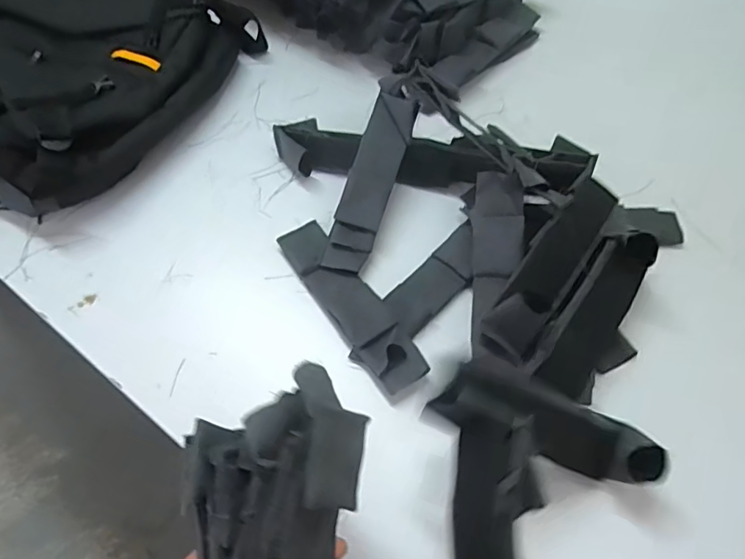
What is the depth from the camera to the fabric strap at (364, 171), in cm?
54.4
